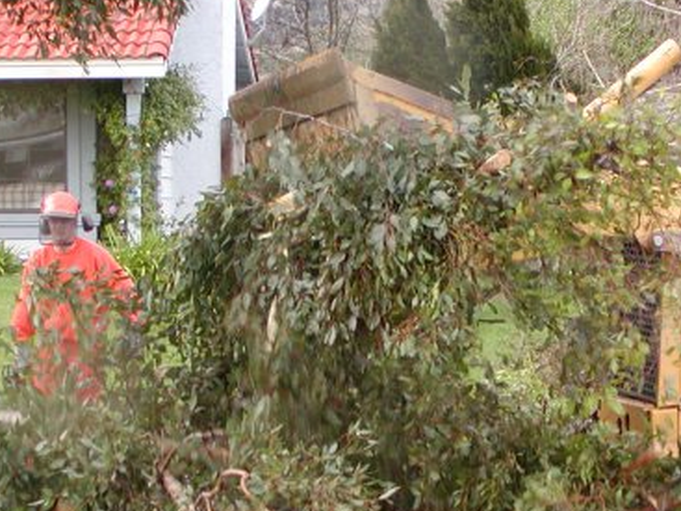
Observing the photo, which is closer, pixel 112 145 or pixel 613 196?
pixel 613 196

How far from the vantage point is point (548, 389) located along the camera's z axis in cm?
644

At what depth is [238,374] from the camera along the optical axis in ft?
22.6

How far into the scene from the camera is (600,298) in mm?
6093

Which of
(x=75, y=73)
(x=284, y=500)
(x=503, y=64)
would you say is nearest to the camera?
(x=284, y=500)

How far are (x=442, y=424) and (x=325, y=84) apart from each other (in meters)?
1.47

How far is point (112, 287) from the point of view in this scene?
724cm

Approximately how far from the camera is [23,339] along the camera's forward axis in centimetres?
753

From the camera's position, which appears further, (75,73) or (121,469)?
(75,73)

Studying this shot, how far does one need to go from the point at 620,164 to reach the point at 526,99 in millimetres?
433

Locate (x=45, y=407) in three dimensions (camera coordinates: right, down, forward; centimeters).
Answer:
(-111, 57, 649)

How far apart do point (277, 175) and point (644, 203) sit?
1.45 metres

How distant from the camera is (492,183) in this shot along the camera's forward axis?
6.08 m

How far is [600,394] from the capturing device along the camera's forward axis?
20.5 ft

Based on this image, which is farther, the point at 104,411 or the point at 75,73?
the point at 75,73

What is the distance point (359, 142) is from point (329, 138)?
292 millimetres

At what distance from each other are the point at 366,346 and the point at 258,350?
0.50 metres

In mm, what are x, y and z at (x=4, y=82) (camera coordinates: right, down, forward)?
(-4180, -2145, 21669)

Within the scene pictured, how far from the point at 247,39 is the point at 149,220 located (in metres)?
8.40

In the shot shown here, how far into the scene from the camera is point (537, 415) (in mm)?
6739

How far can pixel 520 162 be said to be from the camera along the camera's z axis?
601 centimetres

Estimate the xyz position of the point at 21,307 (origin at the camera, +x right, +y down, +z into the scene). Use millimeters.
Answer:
(-1470, 240, 7971)

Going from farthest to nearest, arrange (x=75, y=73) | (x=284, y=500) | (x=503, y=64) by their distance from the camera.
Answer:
(x=75, y=73) > (x=503, y=64) > (x=284, y=500)
